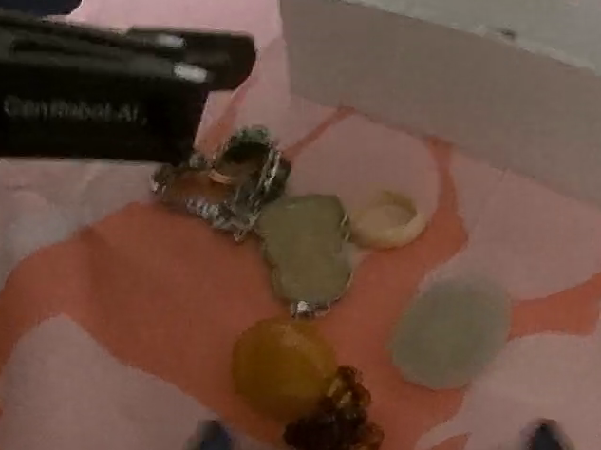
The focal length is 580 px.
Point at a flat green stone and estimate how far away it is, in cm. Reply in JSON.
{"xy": [450, 332], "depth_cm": 14.5}
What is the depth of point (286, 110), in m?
0.214
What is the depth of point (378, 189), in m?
0.183
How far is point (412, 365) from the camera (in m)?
0.140
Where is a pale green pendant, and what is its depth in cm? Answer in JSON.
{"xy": [307, 251], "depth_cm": 16.6}
